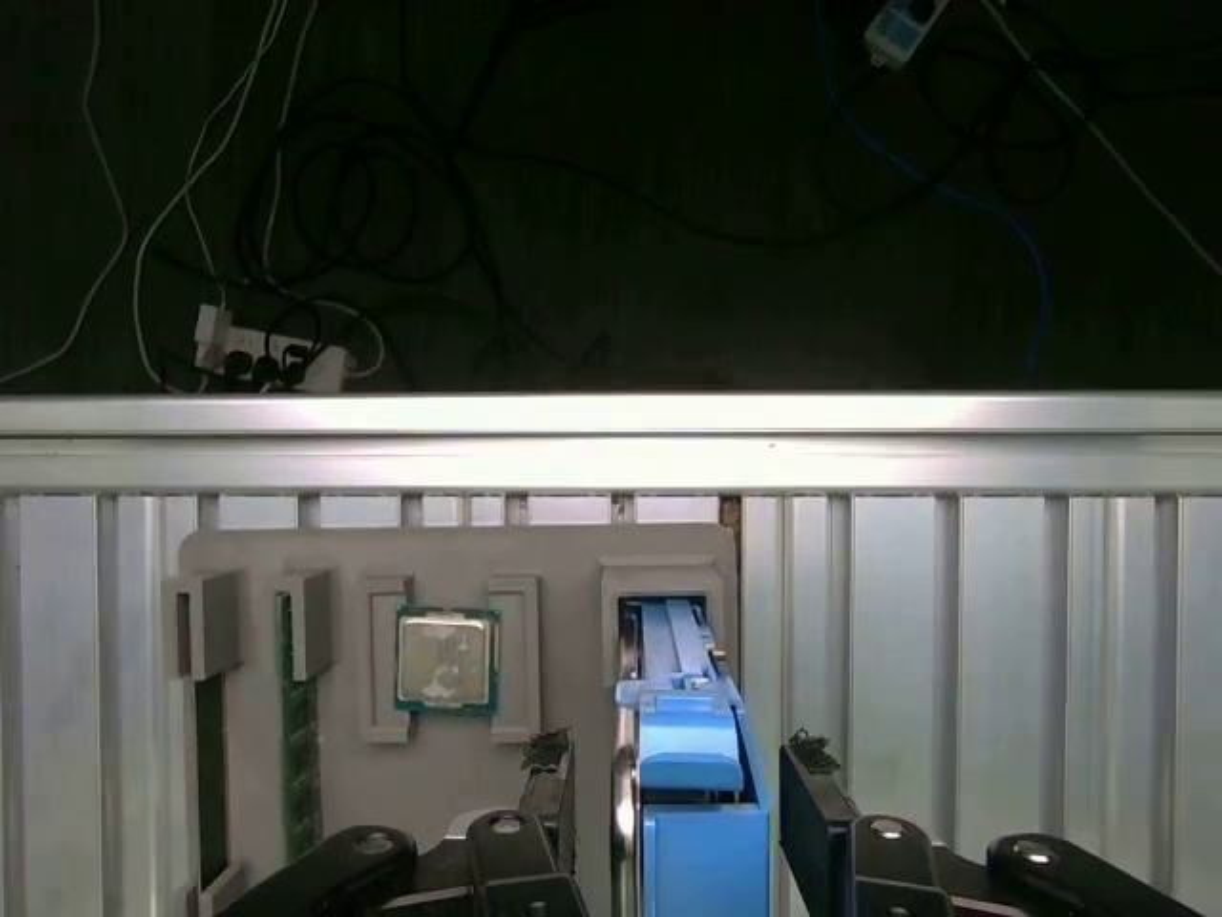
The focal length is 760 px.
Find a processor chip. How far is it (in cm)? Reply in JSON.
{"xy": [445, 660], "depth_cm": 26.5}
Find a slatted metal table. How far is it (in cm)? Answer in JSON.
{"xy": [993, 631], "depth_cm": 27.8}
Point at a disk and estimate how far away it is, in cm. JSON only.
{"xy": [688, 841], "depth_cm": 12.3}
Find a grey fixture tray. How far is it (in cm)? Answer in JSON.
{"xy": [573, 554], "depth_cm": 27.5}
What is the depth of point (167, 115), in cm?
114.5
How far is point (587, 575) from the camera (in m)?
0.275
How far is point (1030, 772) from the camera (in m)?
0.278
